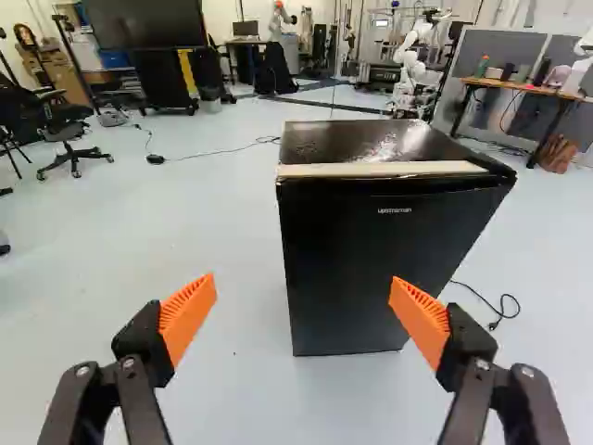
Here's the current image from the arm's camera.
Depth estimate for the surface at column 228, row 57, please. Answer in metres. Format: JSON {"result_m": 6.36}
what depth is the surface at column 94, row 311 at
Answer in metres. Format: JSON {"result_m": 1.05}
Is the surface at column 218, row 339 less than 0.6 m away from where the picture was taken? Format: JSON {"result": false}
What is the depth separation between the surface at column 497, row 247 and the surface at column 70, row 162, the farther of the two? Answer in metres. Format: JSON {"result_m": 0.99}
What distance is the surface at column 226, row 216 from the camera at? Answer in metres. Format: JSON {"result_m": 1.67}
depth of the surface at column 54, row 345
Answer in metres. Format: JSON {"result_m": 0.92}
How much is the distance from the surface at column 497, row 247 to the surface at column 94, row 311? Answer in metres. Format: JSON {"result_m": 2.32}
